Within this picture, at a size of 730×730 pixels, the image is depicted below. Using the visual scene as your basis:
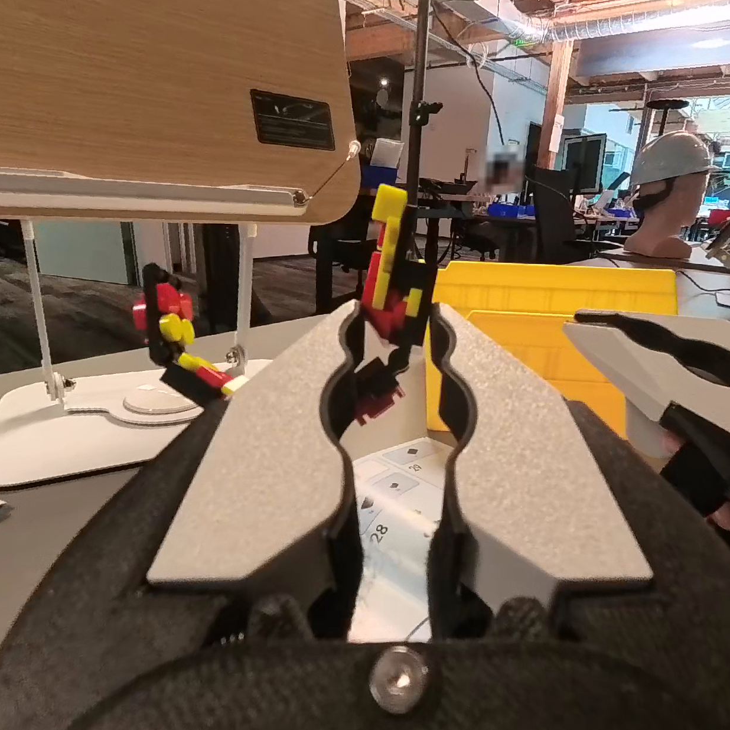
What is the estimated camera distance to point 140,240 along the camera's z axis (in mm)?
3952

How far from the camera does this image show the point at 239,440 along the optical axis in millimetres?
88

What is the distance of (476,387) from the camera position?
0.098 metres

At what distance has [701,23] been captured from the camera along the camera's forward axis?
436.2cm

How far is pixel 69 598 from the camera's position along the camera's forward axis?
0.214 feet

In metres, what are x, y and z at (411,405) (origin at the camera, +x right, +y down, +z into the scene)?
(0.045, 0.035, 0.418)

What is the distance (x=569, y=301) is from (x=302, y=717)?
1.727 feet

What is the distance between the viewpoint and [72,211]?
0.302 metres

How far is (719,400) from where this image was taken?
17.5 centimetres

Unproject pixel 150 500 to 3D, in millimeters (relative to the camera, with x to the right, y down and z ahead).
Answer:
(-32, 21, 78)

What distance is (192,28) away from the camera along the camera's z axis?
0.341 meters

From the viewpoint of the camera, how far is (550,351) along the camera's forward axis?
12.92 inches

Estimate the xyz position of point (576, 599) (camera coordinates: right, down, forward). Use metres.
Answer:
(0.028, 0.031, 0.061)
